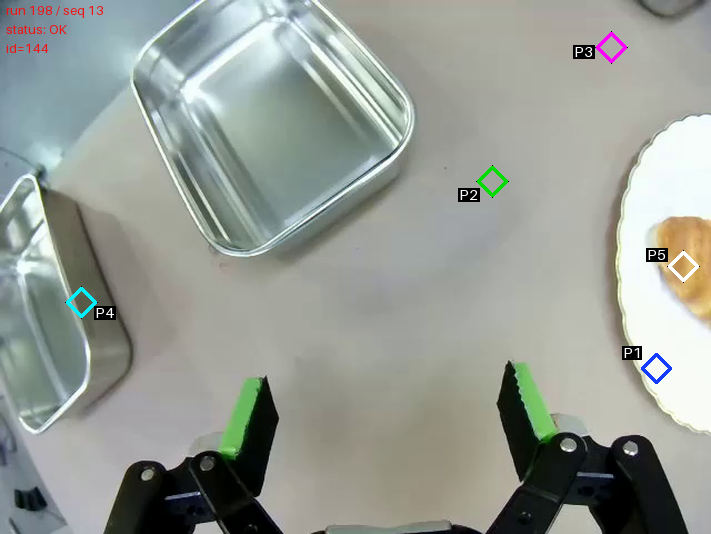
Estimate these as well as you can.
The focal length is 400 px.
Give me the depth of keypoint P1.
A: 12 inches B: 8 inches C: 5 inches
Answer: B
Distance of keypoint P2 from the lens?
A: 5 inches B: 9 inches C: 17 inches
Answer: B
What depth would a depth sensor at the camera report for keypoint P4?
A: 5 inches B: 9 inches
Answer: B
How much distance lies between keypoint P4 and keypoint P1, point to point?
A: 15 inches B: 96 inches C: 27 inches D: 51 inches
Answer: A
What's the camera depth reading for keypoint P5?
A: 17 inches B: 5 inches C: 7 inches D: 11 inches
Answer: C
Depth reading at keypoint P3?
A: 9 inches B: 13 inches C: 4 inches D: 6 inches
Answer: A
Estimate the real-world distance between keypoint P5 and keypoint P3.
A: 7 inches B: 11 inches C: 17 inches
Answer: A
